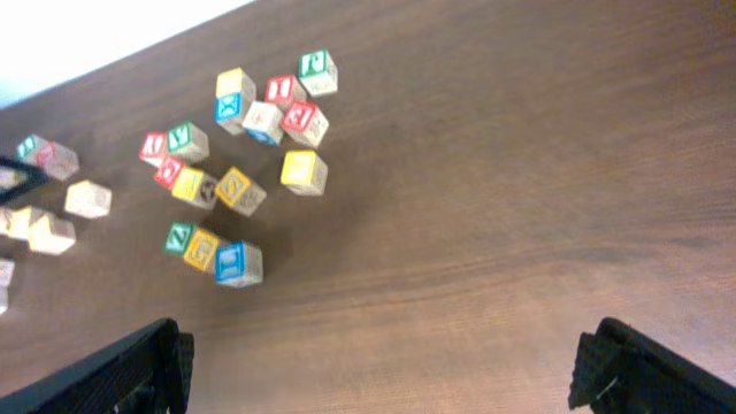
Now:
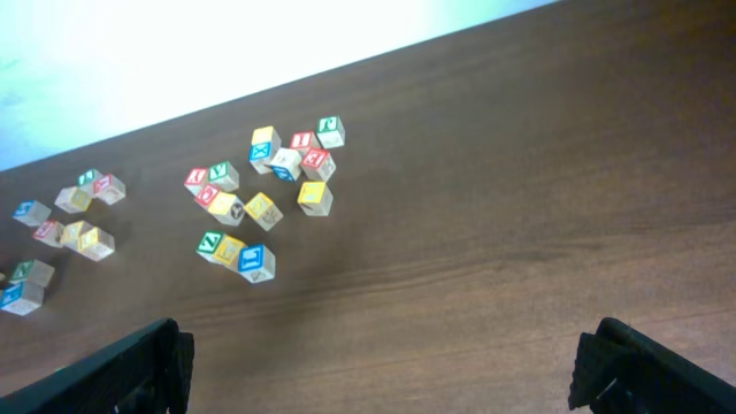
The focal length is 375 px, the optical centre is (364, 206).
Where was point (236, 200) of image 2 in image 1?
[204, 178]
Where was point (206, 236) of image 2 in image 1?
[173, 229]
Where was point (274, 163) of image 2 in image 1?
[247, 125]
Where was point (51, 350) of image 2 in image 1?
[23, 363]
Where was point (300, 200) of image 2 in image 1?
[284, 179]
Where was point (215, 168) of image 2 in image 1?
[175, 133]
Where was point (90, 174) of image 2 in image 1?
[30, 142]
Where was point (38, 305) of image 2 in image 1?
[4, 308]
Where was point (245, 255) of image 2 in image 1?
[222, 259]
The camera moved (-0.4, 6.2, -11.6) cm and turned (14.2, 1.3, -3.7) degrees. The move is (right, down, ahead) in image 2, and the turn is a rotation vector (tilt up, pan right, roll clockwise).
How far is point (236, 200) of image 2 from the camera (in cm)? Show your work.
Match in image 1: (204, 178)
Lens distortion: small
Corrected for the turn = (204, 178) rotated by (-14.2, -1.3, 3.7) degrees = (191, 261)
Parallax in y = 261 - 200 = 61 px
Pixels from centre = 261 - 206 = 55 px
Depth = (focal length * move down - pixels from centre * move ahead) / parallax = (375 * 6.2 - 55 * (-11.6)) / 61 = (2325 - (-638)) / 61 = 2963 / 61 = 48.6 cm
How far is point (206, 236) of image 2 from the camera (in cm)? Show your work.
Match in image 1: (173, 229)
Lens distortion: small
Corrected for the turn = (173, 229) rotated by (-14.2, -1.3, 3.7) degrees = (149, 313)
Parallax in y = 313 - 236 = 77 px
Pixels from centre = 313 - 206 = 107 px
Depth = (focal length * move down - pixels from centre * move ahead) / parallax = (375 * 6.2 - 107 * (-11.6)) / 77 = (2325 - (-1241.2)) / 77 = 3566.2 / 77 = 46.3 cm
